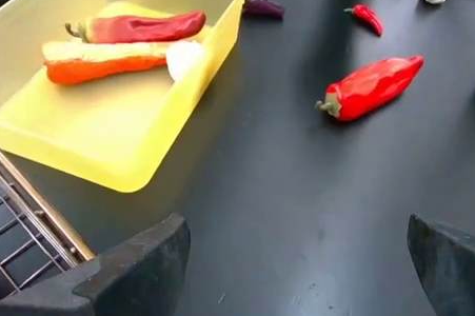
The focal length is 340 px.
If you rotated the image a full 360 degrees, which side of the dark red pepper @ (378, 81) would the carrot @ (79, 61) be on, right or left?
Left.

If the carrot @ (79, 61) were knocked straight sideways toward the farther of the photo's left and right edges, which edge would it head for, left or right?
Right.

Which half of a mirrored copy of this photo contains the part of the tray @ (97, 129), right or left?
Right.

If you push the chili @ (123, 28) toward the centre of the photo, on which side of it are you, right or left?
Left.

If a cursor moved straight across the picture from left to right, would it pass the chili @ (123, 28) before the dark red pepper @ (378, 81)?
Yes.

